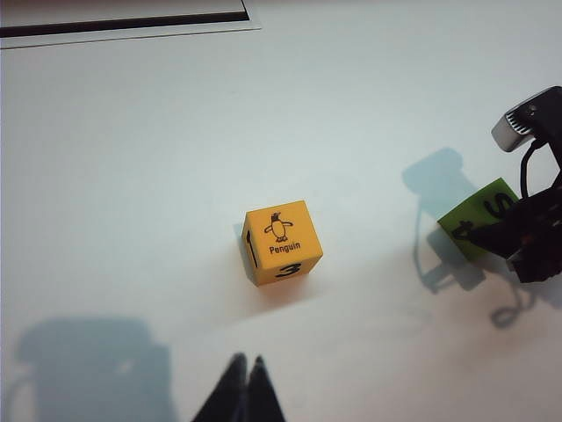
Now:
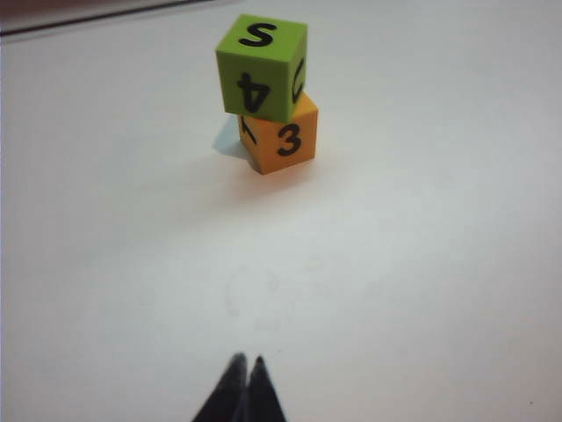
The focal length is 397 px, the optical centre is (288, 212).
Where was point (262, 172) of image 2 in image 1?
[257, 284]
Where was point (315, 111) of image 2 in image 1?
[320, 255]
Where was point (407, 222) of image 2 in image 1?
[378, 359]
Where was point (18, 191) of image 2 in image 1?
[10, 280]
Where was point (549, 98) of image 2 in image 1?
hidden
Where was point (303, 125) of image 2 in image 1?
[305, 263]
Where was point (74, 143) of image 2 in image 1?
[68, 220]
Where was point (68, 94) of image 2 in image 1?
[59, 145]
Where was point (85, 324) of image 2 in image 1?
out of view
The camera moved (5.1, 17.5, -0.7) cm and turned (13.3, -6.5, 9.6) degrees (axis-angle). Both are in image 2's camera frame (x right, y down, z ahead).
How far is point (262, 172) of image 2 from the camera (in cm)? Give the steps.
In image 1: (257, 284)
Lens distortion: small
Without the rotation = (257, 284) rotated by (-13.3, 6.5, -9.6) degrees = (323, 386)
Disparity in y = 386 - 172 = 214 px
Pixels from centre = 386 - 212 = 174 px
Depth = (focal length × move down - pixels from centre × move ahead) / disparity = (397 × 17.5 - 174 × (-0.7)) / 214 = (6947.5 - (-121.8)) / 214 = 7069.3 / 214 = 33.0 cm
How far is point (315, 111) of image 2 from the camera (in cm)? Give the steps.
In image 1: (320, 255)
Lens distortion: small
Without the rotation = (320, 255) rotated by (-13.3, 6.5, -9.6) degrees = (384, 343)
Disparity in y = 343 - 111 = 232 px
Pixels from centre = 343 - 212 = 131 px
Depth = (focal length × move down - pixels from centre × move ahead) / disparity = (397 × 17.5 - 131 × (-0.7)) / 232 = (6947.5 - (-91.7)) / 232 = 7039.2 / 232 = 30.3 cm
